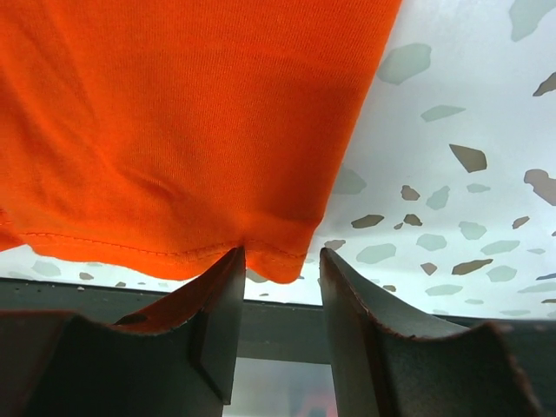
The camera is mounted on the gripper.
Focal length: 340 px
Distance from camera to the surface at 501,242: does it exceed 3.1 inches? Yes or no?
yes
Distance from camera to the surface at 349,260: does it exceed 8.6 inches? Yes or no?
no
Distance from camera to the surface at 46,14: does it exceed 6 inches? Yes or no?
no
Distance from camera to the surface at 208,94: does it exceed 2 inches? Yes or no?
yes
